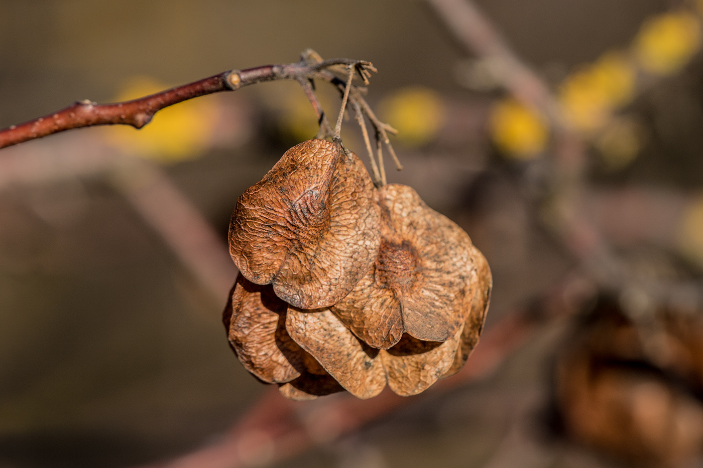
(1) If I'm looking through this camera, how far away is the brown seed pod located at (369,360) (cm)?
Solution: 12.4 centimetres
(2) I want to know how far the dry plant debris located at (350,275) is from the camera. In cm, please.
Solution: 11.7 centimetres
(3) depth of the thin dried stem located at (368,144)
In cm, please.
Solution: 11.6 centimetres
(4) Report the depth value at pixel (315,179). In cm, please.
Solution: 11.4 centimetres
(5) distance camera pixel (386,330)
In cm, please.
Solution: 11.7 centimetres
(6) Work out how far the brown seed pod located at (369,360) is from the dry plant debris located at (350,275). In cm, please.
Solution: 1.6 centimetres
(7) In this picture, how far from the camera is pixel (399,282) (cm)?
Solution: 12.1 centimetres
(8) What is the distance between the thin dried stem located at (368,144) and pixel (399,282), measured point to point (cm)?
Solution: 2.1 centimetres
